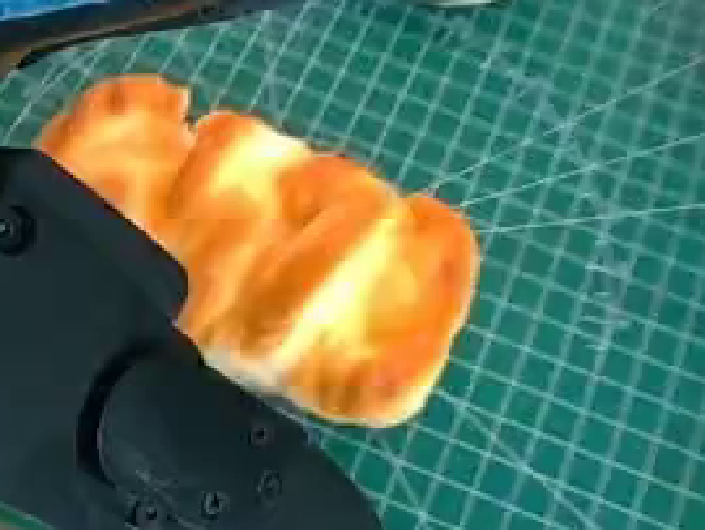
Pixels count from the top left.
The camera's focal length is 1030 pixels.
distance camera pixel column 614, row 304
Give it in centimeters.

27.5

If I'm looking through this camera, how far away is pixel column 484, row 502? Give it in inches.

10.1

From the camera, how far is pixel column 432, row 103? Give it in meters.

0.297

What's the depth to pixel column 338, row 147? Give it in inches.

11.5

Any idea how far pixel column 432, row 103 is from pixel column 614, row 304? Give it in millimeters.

78

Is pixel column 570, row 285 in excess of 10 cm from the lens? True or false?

True.

